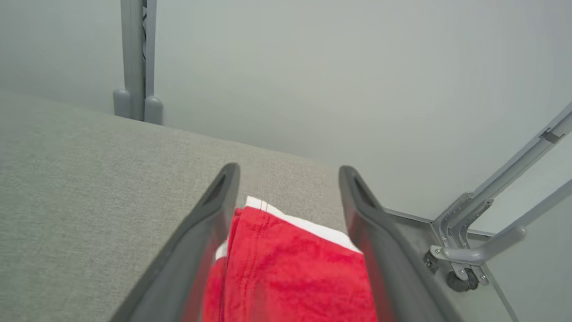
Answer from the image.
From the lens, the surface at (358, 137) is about 0.69 m away.
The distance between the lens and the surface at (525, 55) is 0.55 m.
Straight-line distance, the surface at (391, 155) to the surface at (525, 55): 0.38 m.
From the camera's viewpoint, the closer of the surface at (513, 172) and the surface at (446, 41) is the surface at (446, 41).
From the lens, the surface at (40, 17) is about 0.48 m away.
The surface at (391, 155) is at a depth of 0.73 m.
